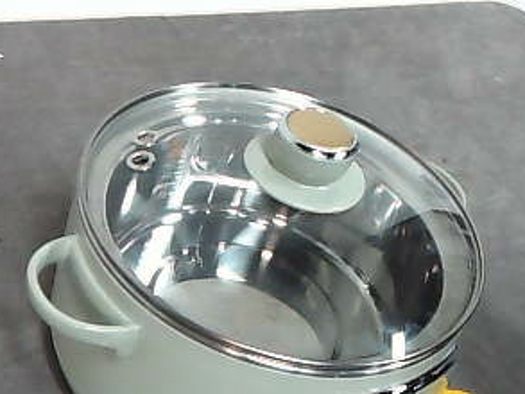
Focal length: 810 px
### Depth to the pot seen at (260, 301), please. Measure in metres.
0.584 metres

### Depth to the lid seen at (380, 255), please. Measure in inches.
21.3 inches

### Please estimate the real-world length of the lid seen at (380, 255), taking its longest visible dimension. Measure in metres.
0.235 metres

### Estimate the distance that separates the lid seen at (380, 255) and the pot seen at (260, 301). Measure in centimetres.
9.5 centimetres

